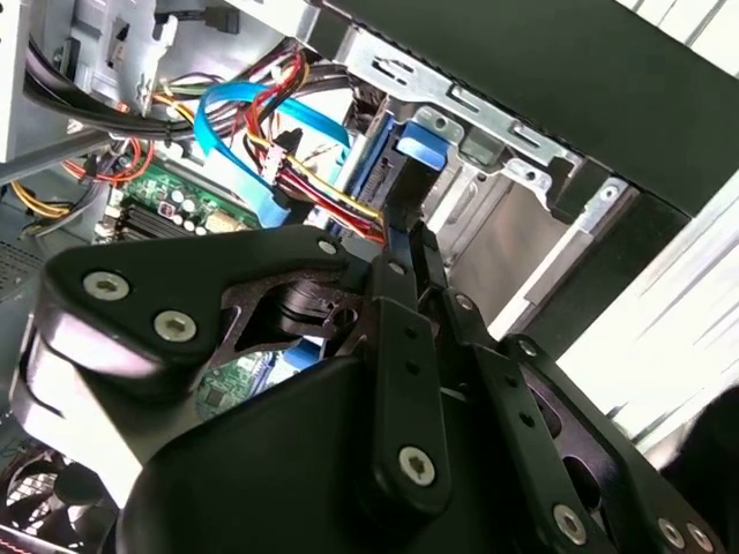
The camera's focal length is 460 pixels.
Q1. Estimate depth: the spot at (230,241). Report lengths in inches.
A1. It's roughly 3.8 inches from the lens.

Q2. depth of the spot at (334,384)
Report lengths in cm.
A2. It's roughly 8.2 centimeters from the lens.

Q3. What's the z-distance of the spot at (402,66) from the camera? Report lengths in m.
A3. Close to 0.134 meters.

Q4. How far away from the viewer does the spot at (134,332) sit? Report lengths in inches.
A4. 2.6 inches from the camera.

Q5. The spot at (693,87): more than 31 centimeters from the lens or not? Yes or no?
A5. no

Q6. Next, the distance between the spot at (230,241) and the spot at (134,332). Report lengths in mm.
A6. That's roughly 34 millimeters.

